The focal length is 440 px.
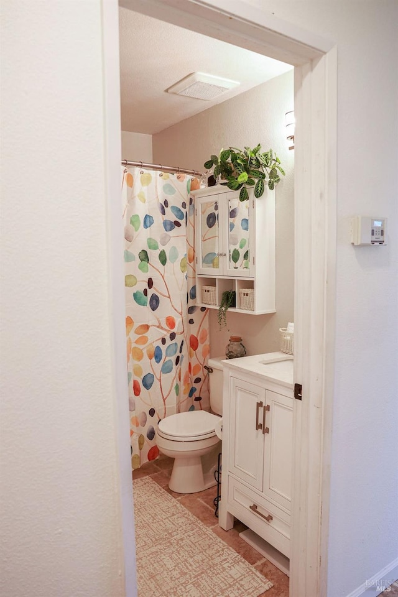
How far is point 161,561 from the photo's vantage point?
2.04m

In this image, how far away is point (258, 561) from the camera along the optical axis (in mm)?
2020

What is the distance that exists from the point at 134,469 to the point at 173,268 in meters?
1.34

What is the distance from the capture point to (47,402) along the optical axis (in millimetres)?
983

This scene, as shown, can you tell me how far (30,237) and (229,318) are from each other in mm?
2161

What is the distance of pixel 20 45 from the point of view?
906mm

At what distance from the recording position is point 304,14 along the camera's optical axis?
1367 mm

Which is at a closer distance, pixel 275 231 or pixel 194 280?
pixel 275 231

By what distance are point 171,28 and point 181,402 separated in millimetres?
2205

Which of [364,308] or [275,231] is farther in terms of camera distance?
[275,231]

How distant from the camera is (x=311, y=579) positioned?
1571 mm

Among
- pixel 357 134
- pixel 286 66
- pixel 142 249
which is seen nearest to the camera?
pixel 357 134

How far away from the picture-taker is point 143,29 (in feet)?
6.50

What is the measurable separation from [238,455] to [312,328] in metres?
0.96

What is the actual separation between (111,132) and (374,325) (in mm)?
1187

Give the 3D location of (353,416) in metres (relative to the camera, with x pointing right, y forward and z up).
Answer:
(0.57, 1.63, -0.44)

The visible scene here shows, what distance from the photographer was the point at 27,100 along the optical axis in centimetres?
92

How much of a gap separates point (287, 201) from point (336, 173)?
3.41 feet

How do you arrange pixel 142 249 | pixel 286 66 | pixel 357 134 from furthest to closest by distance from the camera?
1. pixel 142 249
2. pixel 286 66
3. pixel 357 134

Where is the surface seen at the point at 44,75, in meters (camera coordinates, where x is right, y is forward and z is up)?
(-0.33, 0.93, 0.47)

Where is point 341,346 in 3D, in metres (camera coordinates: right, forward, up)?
(0.50, 1.55, -0.17)

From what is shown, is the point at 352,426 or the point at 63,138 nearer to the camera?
the point at 63,138

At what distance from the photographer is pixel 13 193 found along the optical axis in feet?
3.00
